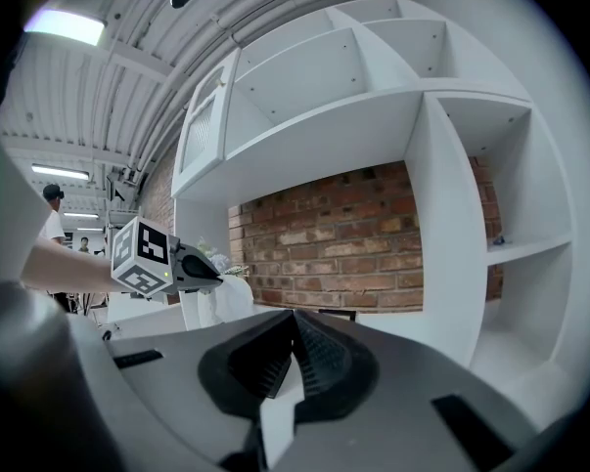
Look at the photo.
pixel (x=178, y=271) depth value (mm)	202
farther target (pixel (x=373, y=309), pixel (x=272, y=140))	pixel (x=373, y=309)
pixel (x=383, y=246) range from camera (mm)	410
